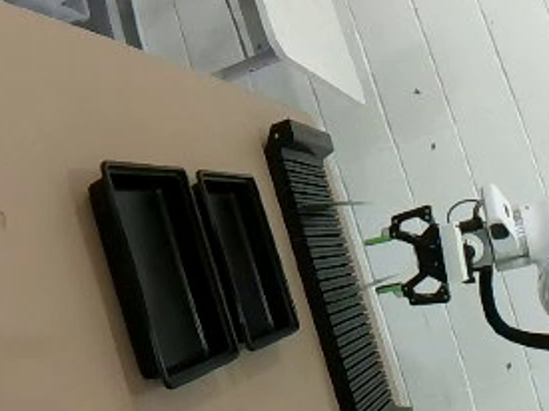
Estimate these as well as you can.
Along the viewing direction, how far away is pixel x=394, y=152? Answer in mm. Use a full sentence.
In this image, the depth of pixel x=394, y=152 is roughly 2143 mm.
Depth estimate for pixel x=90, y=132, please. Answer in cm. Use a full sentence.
Along the camera's viewing axis, pixel x=90, y=132 is 61.6 cm out.
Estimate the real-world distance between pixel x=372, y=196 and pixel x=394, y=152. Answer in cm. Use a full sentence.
Measured in 3D, the distance from pixel x=372, y=196 to pixel x=394, y=152 is 14.9 cm.
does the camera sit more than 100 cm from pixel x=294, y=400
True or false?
False.
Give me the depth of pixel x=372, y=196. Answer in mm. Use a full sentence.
The camera is separated from pixel x=372, y=196 by 2169 mm.
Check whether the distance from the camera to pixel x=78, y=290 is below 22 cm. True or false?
False.
